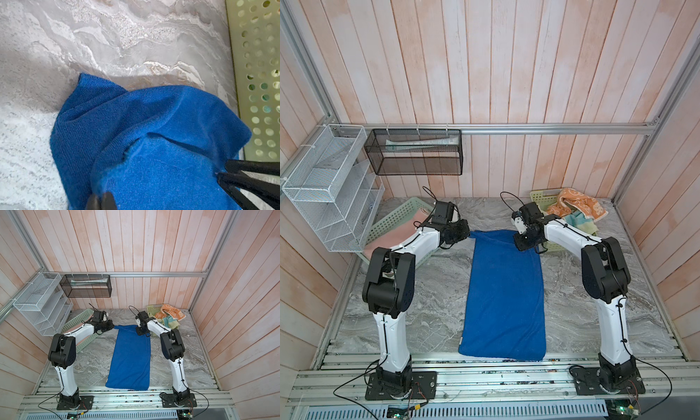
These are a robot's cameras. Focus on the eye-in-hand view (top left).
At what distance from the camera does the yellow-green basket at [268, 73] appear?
It's roughly 32.0cm from the lens.
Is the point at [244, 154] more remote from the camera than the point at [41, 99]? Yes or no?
yes
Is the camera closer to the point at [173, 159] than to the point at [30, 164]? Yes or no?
no
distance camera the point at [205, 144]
It's about 27.8cm away.
